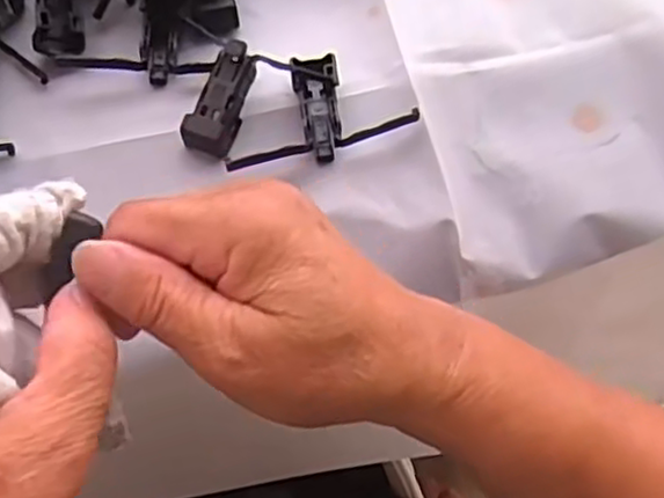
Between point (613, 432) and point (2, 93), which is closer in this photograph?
point (613, 432)

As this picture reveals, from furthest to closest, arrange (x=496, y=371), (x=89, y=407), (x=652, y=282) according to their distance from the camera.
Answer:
1. (x=652, y=282)
2. (x=496, y=371)
3. (x=89, y=407)

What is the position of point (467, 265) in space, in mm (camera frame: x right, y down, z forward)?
(56, 7, 324)

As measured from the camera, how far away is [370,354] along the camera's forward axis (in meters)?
0.23

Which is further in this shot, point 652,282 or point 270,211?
point 652,282

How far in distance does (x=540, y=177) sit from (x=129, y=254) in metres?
0.19

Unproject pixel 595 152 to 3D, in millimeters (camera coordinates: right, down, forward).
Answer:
(117, -43, 347)

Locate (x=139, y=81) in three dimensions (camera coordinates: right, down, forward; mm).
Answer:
(-88, -76, 358)

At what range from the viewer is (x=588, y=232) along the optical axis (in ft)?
1.08

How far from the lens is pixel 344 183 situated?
338 millimetres

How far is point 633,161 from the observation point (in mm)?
344

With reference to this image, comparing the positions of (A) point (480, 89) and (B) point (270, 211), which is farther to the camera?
(A) point (480, 89)

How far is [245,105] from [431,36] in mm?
94

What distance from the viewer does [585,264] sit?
33.2 centimetres

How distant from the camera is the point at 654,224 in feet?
1.09

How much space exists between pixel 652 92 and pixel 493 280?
0.398 feet

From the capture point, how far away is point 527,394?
0.24 metres

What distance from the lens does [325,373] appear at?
224 millimetres

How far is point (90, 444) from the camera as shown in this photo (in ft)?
0.69

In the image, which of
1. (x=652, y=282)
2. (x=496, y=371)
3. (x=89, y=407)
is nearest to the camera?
(x=89, y=407)

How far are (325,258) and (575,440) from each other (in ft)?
0.33

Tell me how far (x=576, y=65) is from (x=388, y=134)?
99mm

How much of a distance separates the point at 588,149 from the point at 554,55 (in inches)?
2.08
